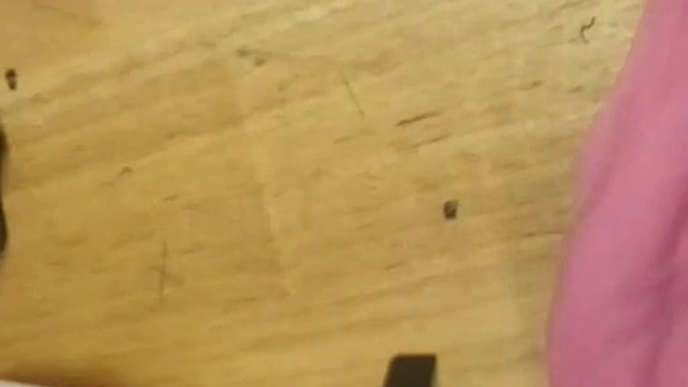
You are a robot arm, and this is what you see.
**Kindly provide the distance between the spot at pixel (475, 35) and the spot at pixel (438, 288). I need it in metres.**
0.064

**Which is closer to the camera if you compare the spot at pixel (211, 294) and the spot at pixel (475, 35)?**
spot at pixel (475, 35)

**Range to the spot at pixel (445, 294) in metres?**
0.248

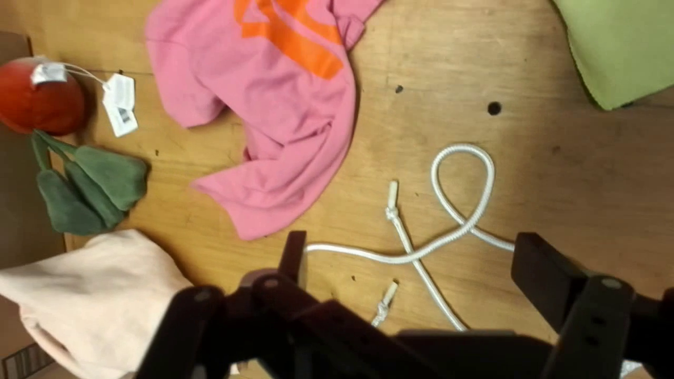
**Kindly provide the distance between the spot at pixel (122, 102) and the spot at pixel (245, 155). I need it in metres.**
0.167

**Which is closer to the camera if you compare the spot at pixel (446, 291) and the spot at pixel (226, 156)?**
spot at pixel (446, 291)

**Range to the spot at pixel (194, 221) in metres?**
0.397

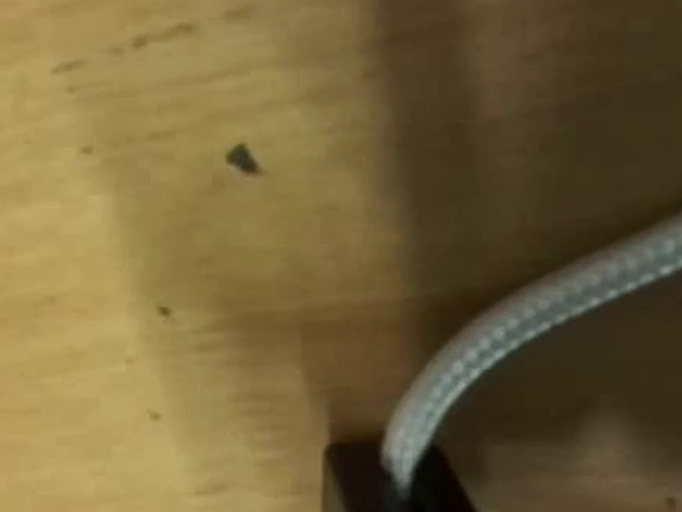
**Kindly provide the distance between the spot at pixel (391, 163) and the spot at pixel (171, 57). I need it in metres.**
0.032

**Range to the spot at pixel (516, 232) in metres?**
0.155

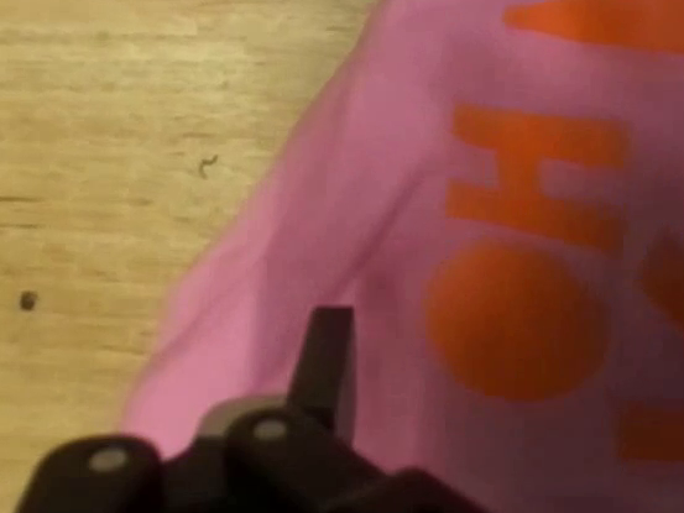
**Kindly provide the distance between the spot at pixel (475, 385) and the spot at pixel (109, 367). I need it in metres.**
0.095

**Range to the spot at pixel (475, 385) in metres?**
0.168

